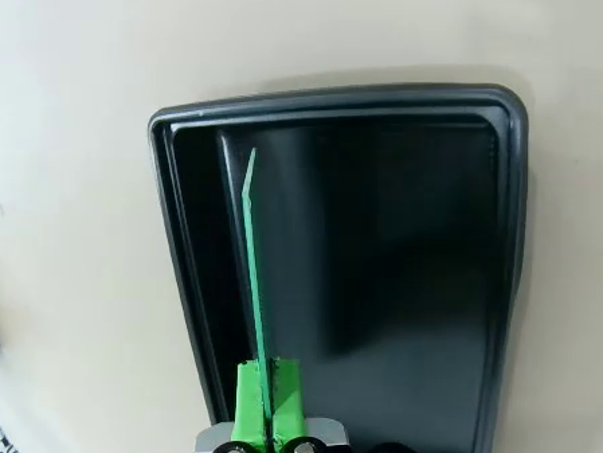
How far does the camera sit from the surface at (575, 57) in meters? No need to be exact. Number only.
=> 0.12
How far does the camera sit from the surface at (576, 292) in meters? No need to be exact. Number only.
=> 0.14
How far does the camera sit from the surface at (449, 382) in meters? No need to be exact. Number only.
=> 0.18
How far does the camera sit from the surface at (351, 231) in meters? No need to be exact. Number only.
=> 0.18
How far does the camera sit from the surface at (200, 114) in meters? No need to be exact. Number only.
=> 0.17
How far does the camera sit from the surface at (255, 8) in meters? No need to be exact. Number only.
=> 0.17
